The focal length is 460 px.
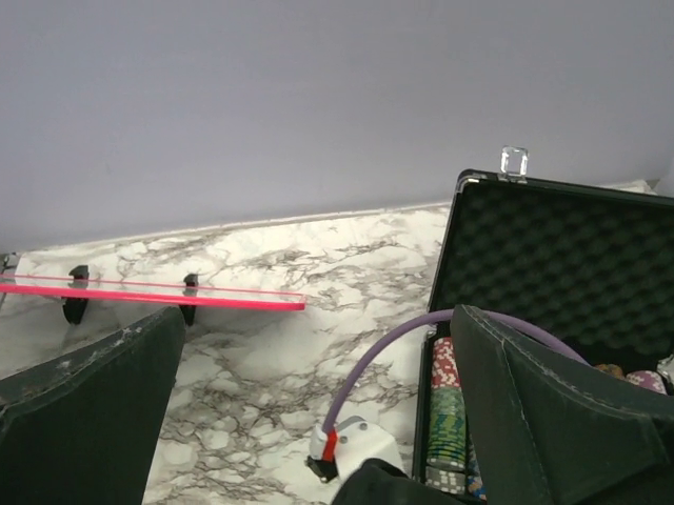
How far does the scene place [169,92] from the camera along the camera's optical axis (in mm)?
584

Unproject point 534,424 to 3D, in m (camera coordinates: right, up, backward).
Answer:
(0.039, -0.034, -0.088)

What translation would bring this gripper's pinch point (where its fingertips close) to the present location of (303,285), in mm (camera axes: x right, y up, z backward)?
(-43, -28, -520)

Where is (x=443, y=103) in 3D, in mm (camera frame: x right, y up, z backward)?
(158, 220, -673)

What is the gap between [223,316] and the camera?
629 millimetres

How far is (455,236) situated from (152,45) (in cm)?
41.9

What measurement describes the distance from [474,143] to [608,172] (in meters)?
0.307

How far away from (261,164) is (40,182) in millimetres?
310

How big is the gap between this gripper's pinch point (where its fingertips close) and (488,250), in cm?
41.0

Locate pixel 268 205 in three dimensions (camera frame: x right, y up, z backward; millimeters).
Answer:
(-112, 76, -749)

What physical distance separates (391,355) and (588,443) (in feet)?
1.753

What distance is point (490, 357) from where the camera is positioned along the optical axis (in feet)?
0.366

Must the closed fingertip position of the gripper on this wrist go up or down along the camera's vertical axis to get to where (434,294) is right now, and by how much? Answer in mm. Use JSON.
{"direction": "down", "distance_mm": 30}

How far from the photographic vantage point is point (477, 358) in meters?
0.122

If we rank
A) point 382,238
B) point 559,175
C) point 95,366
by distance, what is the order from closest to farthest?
point 95,366 → point 382,238 → point 559,175

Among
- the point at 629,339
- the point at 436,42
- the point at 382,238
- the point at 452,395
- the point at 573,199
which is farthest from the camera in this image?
the point at 382,238

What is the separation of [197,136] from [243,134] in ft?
0.208

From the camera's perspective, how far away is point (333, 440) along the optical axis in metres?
0.325

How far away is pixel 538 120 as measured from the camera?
72.9 cm

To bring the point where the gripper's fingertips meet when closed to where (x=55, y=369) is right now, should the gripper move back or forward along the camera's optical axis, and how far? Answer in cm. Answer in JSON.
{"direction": "back", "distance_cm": 5.9}

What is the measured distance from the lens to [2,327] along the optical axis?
607 millimetres

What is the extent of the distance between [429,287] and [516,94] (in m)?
0.321

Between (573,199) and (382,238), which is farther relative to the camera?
(382,238)

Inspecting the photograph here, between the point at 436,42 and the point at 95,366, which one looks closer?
the point at 95,366

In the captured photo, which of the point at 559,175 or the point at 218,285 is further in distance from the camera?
the point at 559,175

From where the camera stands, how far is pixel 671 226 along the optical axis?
18.09 inches

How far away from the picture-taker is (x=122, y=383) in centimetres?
10.4
